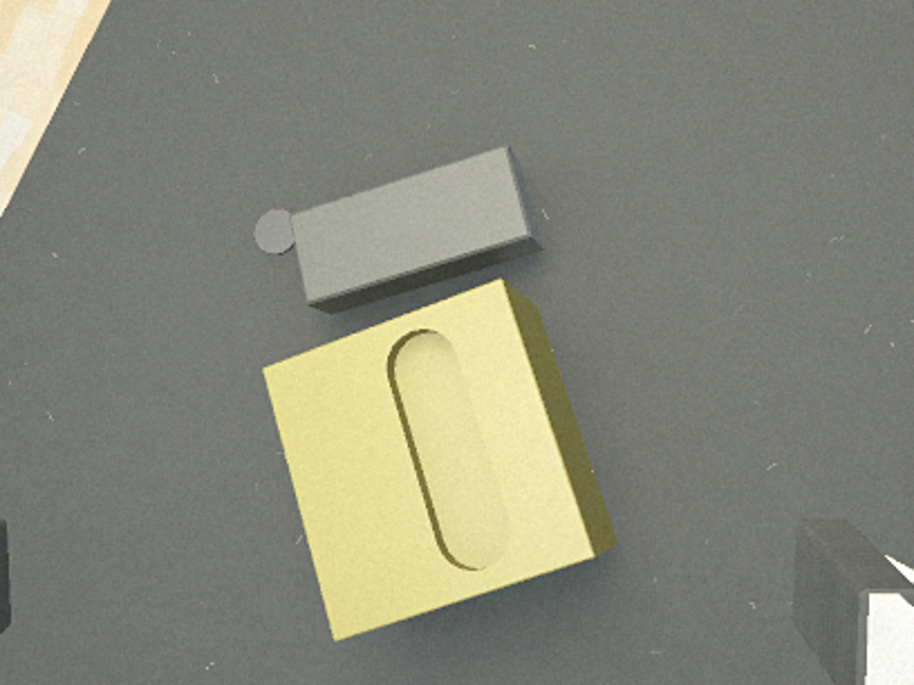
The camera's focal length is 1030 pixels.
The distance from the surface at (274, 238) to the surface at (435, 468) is 13 centimeters.
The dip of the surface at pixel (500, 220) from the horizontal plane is 0°.
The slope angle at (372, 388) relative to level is 0°.
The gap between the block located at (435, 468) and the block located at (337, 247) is 2 centimeters.
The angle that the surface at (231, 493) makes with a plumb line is 90°.
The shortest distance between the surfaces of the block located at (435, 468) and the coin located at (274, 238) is 6 centimeters.
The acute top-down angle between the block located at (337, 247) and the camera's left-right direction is 14°.
